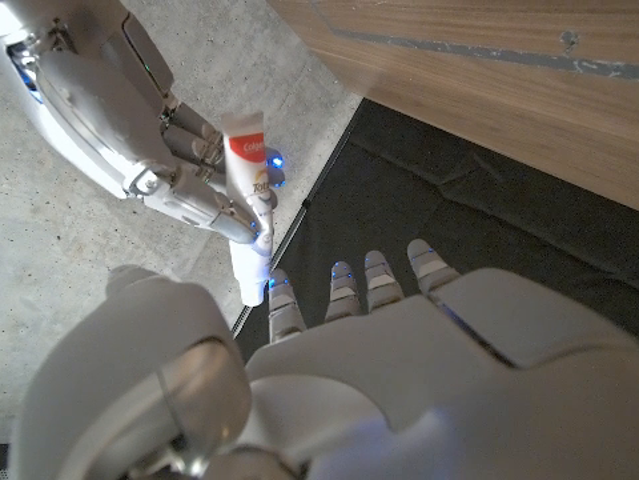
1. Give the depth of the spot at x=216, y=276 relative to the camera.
39.5 inches.
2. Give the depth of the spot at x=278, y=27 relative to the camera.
29.1 inches.
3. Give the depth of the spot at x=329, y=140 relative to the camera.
37.6 inches.
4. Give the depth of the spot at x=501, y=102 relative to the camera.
16.3 inches.
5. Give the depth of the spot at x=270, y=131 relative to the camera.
33.7 inches.
